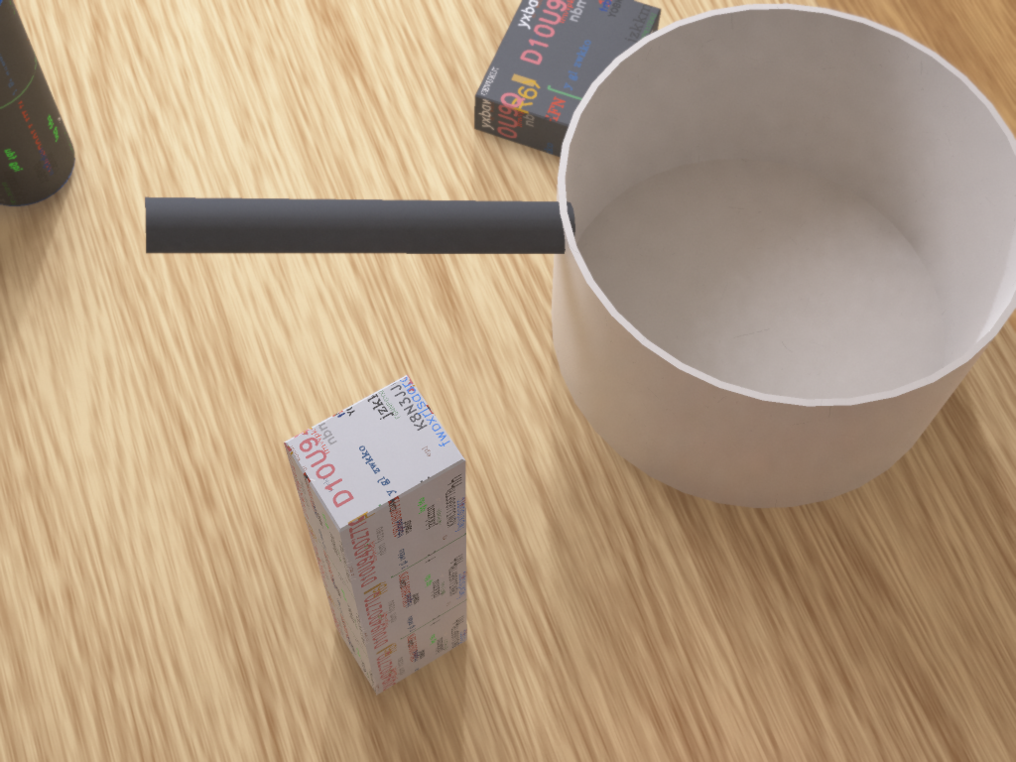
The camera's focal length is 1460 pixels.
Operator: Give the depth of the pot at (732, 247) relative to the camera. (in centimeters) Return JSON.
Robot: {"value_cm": 72.5}
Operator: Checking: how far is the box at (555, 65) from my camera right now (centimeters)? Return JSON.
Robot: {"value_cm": 74.1}
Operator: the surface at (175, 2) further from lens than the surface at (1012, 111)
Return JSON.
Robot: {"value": false}
